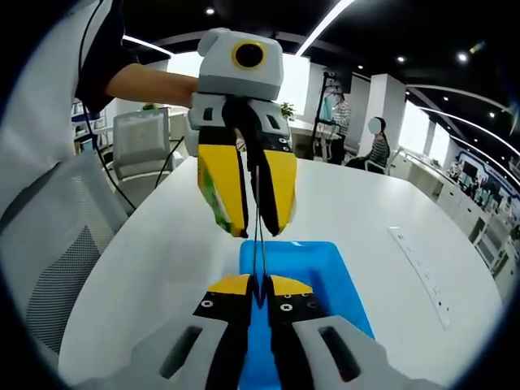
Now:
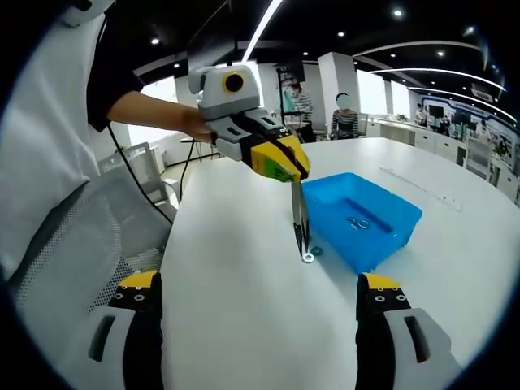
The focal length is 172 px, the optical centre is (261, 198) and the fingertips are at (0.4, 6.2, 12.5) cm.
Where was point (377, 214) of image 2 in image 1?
[332, 303]
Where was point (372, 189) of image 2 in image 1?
[343, 277]
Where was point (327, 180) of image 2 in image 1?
[295, 247]
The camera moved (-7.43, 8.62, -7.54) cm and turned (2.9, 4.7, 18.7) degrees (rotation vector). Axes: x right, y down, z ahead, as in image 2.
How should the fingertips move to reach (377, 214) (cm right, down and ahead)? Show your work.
Match in image 1: (332, 303)
Lens distortion: too large to triangulate
Estimated depth ~ 23.5 cm
Right of the camera ~ 19.1 cm
Down from the camera ~ 2.6 cm
From the fingertips = (right, down, depth) - fingertips = (19.1, 2.6, 23.5) - (0.4, 6.2, 12.5) = (18.7, -3.6, 11.0) cm
Between the fingers? no
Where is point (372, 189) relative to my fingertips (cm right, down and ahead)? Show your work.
Match in image 1: (343, 277)
Lens distortion: too large to triangulate
Estimated depth ~ 24.2 cm
Right of the camera ~ 18.5 cm
Down from the camera ~ -1.4 cm
From the fingertips = (right, down, depth) - fingertips = (18.5, -1.4, 24.2) - (0.4, 6.2, 12.5) = (18.1, -7.6, 11.7) cm
Between the fingers? no
